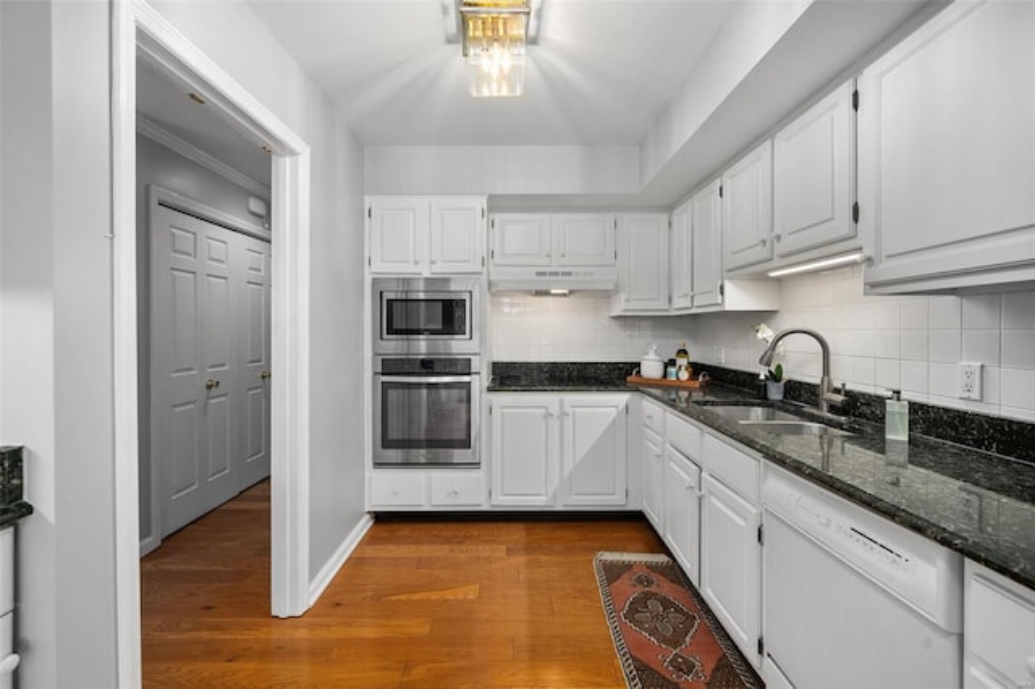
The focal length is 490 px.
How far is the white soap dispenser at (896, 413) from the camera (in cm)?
167.5
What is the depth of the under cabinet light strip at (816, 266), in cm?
184.4
